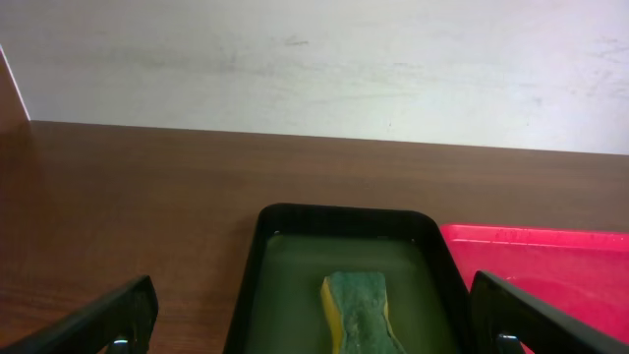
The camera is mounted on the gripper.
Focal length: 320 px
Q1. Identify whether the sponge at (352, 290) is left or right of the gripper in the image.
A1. Pretty sure it's right.

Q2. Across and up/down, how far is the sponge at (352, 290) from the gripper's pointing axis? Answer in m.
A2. The sideways and vertical offset from the gripper's axis to the sponge at (352, 290) is 0.03 meters to the right and 0.13 meters down.

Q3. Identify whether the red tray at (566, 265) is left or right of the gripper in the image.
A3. Pretty sure it's right.

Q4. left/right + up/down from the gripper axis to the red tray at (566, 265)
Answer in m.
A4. It's 0.28 meters to the right and 0.17 meters down in the gripper's frame.

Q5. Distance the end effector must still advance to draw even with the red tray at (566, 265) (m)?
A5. It's 0.20 meters.

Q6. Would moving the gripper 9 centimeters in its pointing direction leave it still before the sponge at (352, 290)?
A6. Yes

